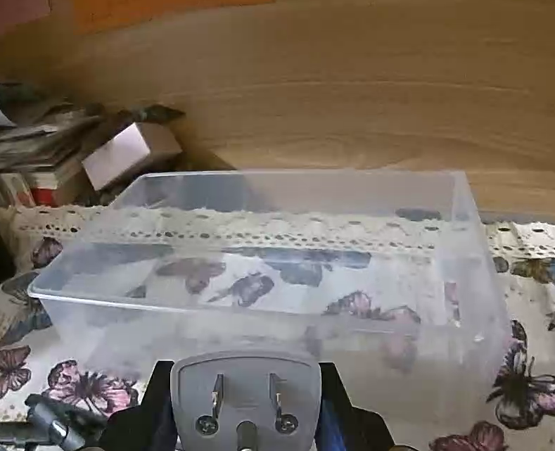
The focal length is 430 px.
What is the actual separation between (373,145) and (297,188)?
0.114 metres

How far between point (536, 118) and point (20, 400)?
1.569 ft

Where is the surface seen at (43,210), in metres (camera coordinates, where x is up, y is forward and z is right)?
(0.018, 0.372, -0.220)

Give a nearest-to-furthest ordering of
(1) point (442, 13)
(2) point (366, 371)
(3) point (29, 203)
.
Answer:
(2) point (366, 371) → (1) point (442, 13) → (3) point (29, 203)

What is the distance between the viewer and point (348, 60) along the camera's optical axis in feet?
1.200

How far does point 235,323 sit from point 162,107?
0.870 feet

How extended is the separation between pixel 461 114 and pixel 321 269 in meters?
0.195

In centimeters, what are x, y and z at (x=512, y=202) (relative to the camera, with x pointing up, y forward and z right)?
(2.8, 39.3, 23.6)

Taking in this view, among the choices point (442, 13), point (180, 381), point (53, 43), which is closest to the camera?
point (180, 381)

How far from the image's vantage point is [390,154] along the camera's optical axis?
402 millimetres

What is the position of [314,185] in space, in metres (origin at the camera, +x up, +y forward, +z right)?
(0.030, 0.324, 0.027)

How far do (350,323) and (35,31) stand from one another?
1.478ft

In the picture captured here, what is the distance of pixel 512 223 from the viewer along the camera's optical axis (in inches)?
13.02

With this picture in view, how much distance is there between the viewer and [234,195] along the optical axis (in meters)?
0.351

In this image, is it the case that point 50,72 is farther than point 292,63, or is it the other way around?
point 50,72

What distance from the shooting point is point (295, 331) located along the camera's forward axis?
7.43 inches

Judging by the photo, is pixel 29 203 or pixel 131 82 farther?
pixel 131 82

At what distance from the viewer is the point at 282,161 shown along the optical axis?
0.430m

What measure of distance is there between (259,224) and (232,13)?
0.639 ft

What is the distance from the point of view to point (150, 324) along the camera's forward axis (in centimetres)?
21.1

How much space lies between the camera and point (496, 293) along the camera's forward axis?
0.180 metres

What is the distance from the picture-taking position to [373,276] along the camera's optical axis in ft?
1.048

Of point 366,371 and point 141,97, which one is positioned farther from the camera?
point 141,97
